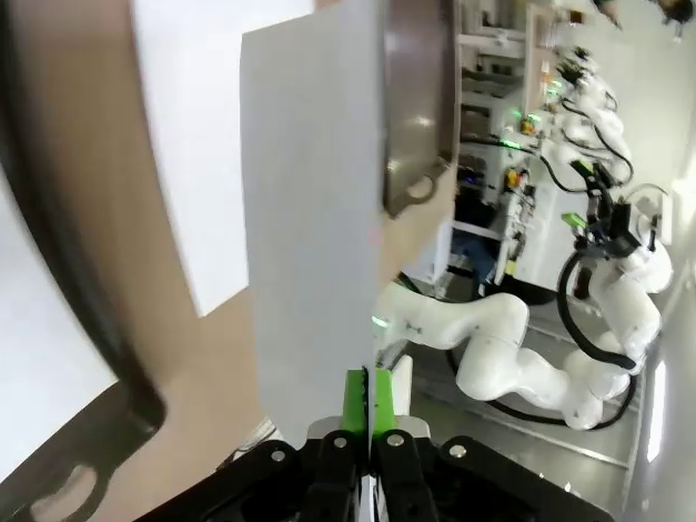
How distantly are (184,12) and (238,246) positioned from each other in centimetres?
22.8

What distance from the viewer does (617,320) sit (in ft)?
1.91

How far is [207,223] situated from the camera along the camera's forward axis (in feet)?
1.15

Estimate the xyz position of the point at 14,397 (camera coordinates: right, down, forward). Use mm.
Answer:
(-248, 97, 210)

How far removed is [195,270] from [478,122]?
2294mm

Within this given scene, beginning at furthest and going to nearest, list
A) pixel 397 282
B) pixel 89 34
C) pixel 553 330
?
pixel 553 330 → pixel 397 282 → pixel 89 34

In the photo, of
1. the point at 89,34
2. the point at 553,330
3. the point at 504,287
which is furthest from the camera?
the point at 553,330

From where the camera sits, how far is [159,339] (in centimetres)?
33.3

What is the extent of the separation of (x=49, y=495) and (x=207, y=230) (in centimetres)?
29.4

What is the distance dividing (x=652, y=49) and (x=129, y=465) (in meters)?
5.34

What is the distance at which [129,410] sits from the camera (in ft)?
1.02

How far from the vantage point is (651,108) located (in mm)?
3434

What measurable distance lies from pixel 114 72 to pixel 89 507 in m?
0.36

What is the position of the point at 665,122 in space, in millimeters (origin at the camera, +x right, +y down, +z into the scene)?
(3626, -1644, 3367)

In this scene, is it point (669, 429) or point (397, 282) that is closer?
point (397, 282)

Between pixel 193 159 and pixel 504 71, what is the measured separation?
3.73 metres

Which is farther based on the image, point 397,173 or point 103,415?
point 397,173

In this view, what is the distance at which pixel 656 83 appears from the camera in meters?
3.27

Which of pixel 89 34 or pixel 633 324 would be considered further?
pixel 633 324

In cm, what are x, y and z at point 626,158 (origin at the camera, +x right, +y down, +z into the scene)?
(150.1, -57.5, 175.2)

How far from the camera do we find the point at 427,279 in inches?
92.59

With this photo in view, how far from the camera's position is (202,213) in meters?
0.34

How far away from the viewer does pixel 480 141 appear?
1981 millimetres
